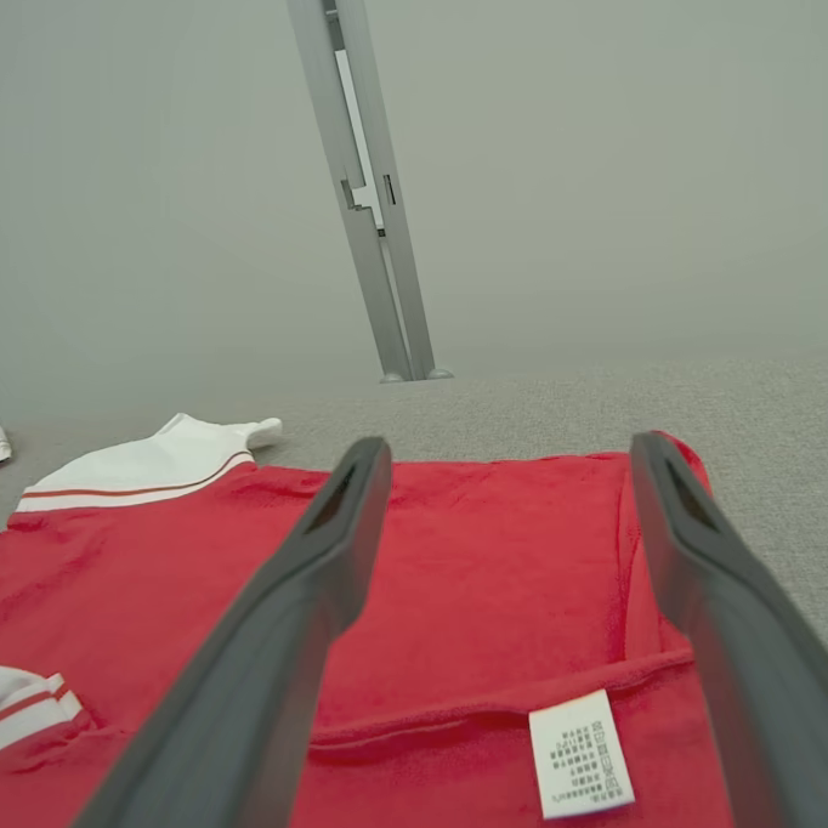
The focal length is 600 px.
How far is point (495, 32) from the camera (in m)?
0.653
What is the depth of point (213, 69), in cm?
69.3
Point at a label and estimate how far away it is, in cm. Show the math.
Position in the image: (578, 753)
Endpoints: (535, 768), (620, 745)
Size in the image = sqrt((620 - 535)**2 + (768 - 745)**2) = 88 px
Actual size ~ 2.6 cm
Depth = focal length * actual size / size in the image = 600 * 2.6 / 88 = 17.7 cm
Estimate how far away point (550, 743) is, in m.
0.179
